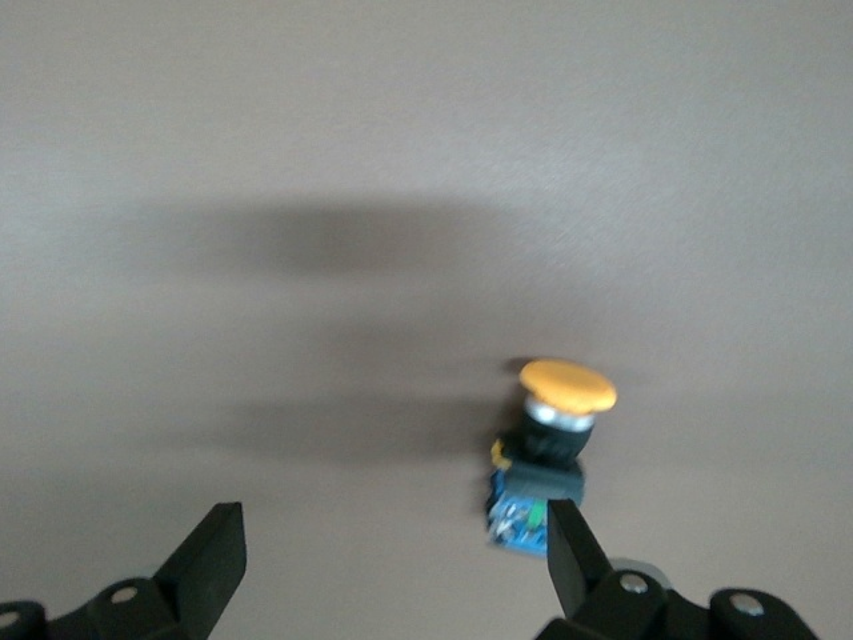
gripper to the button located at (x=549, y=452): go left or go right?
right
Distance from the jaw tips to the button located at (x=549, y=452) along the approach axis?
approximately 4.6 centimetres
